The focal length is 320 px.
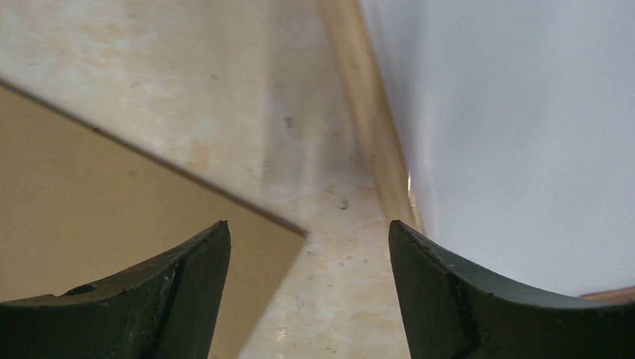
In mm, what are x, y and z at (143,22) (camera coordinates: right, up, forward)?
(-87, 80, 160)

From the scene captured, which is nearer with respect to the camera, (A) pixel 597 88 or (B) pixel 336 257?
(A) pixel 597 88

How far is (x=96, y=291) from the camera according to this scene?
0.231 feet

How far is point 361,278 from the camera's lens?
206mm

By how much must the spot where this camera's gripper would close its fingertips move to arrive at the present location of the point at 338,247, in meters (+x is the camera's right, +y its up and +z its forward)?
(0.016, -0.020, 0.050)

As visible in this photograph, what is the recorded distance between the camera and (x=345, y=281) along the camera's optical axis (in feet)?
0.683

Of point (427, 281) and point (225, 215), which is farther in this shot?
point (225, 215)

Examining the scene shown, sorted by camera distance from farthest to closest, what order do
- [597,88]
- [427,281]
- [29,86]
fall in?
[29,86] > [597,88] > [427,281]

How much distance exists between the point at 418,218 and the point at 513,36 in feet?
0.331

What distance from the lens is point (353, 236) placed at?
19.5cm

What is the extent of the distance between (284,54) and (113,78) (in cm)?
9.5

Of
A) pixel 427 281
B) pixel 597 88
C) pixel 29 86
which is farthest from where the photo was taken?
pixel 29 86

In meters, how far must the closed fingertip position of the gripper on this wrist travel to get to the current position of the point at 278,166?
0.048

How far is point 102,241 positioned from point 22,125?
0.084 metres

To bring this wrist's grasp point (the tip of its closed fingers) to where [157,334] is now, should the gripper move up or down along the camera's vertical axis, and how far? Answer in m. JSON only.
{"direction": "down", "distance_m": 0.017}

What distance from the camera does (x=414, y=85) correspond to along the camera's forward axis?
159 mm

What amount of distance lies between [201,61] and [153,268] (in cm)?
11.6

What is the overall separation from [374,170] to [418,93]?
4.6cm

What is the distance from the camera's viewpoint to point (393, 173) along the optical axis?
0.582 feet

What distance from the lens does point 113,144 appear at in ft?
0.612

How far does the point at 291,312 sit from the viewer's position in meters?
0.222

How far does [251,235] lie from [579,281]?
200 mm

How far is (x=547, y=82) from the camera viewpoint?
0.152 metres

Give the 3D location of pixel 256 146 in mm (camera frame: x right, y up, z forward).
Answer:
(-34, 19, 179)

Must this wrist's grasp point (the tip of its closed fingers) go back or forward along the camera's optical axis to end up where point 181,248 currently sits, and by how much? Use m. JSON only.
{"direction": "back", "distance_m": 0.043}

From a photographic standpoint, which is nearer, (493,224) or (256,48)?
(256,48)

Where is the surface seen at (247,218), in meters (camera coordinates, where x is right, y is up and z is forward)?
(-0.043, -0.023, 0.197)
